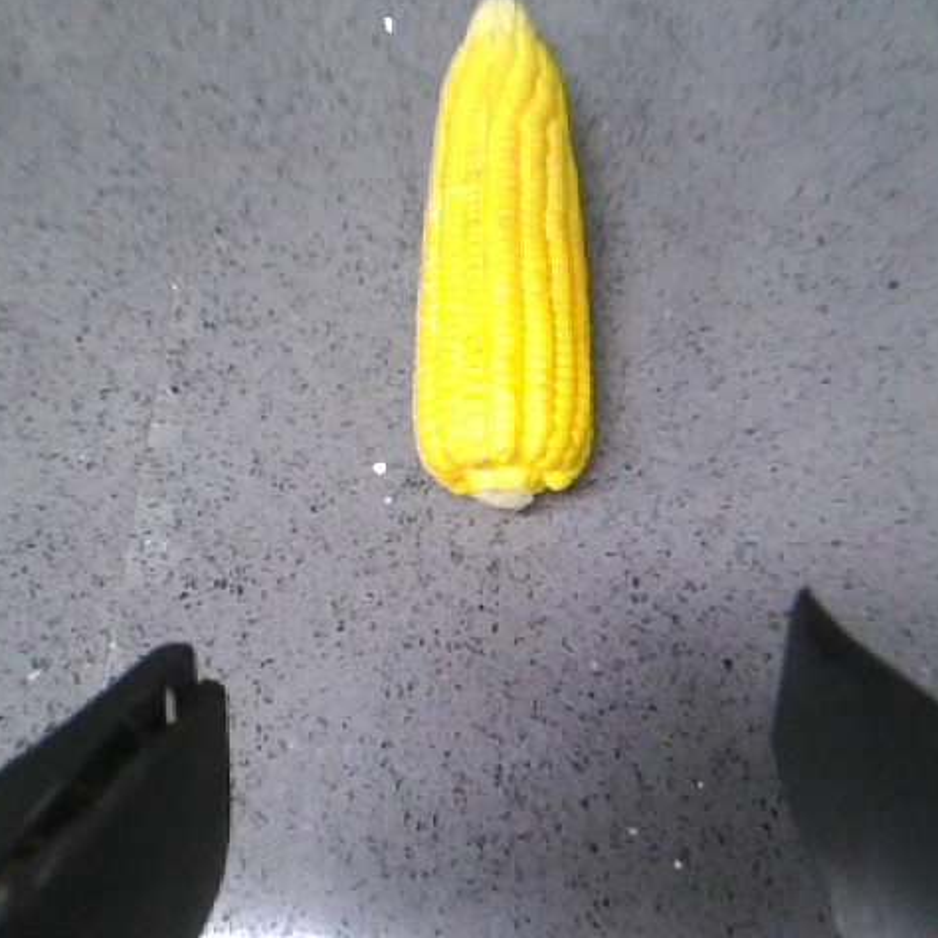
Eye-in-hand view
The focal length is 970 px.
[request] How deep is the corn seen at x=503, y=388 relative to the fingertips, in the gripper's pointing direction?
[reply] About 15.1 centimeters.
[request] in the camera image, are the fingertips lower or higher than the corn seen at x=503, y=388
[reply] Lower.
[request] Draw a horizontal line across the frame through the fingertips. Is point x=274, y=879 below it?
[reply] Yes.
